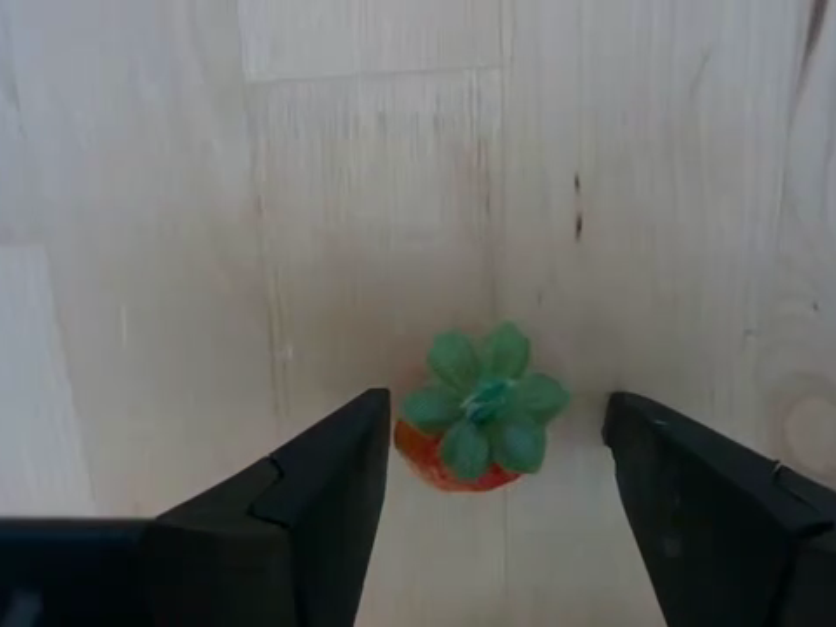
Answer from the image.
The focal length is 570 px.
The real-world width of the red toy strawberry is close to 0.9in.
